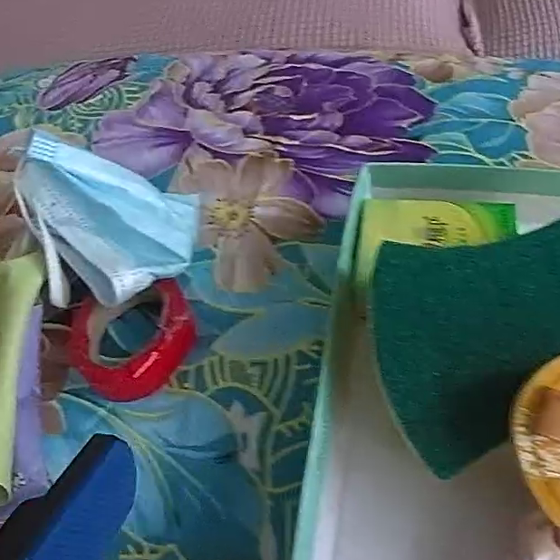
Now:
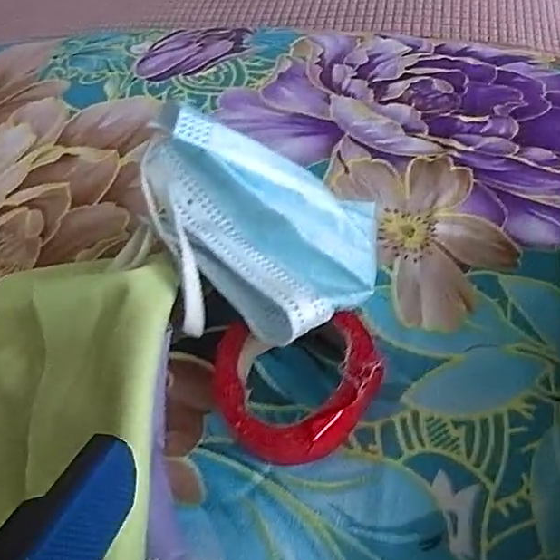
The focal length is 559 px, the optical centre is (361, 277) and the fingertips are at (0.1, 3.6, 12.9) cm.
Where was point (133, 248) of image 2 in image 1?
[17, 245]
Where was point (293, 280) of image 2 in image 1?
[121, 256]
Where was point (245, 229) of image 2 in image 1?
[93, 221]
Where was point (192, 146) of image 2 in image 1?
[44, 161]
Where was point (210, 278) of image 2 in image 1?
[69, 263]
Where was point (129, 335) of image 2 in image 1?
[5, 308]
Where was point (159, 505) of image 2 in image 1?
[28, 435]
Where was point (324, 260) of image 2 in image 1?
[148, 240]
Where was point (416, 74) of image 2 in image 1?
[263, 83]
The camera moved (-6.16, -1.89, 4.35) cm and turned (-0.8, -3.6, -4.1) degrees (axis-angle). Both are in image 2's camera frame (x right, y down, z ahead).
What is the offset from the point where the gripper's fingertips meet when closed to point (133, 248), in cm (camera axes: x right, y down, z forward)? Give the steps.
Match in image 1: (17, 245)
Lens distortion: too large to triangulate
Depth ≈ 19.1 cm
Right of the camera ≈ -8.3 cm
Down from the camera ≈ -1.0 cm
From the fingertips = (right, down, depth) - fingertips = (-8.3, -1.0, 19.1) - (0.1, 3.6, 12.9) = (-8.4, -4.6, 6.2) cm
Between the fingers? no
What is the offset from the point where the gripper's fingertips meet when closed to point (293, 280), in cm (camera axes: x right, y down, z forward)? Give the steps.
Match in image 1: (121, 256)
Lens distortion: too large to triangulate
Depth ≈ 17.4 cm
Right of the camera = (x - centre x) * depth / focal length = (293 - 361) * 17.4 / 559 = -2.1 cm
Down from the camera = (y - centre y) * depth / focal length = (280 - 277) * 17.4 / 559 = 0.1 cm
From the fingertips = (right, down, depth) - fingertips = (-2.1, 0.1, 17.4) - (0.1, 3.6, 12.9) = (-2.2, -3.5, 4.5) cm
Between the fingers? no
